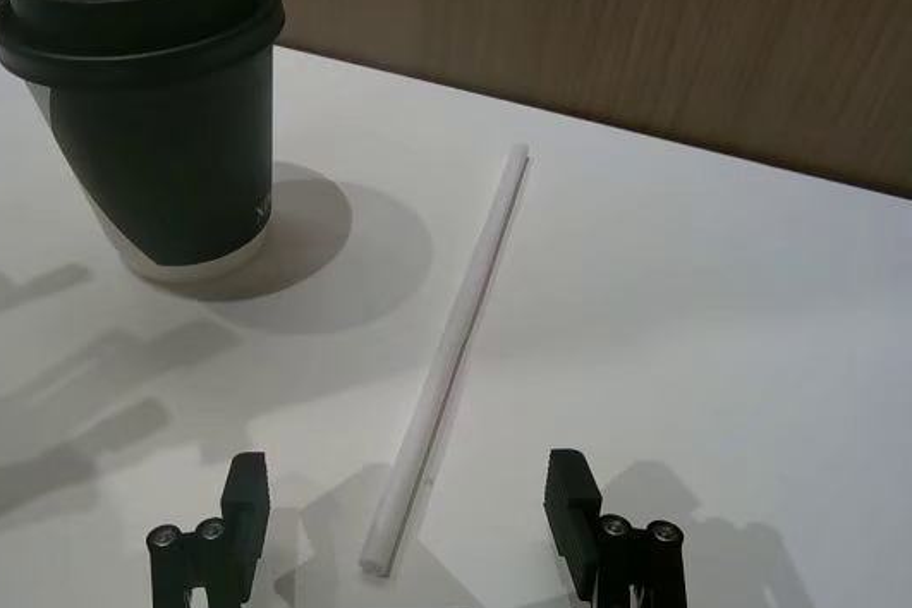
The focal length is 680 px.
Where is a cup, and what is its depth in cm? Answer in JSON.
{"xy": [155, 112], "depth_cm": 19.7}
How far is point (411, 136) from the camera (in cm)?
33.7
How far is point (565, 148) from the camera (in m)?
0.327
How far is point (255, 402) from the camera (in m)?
0.223
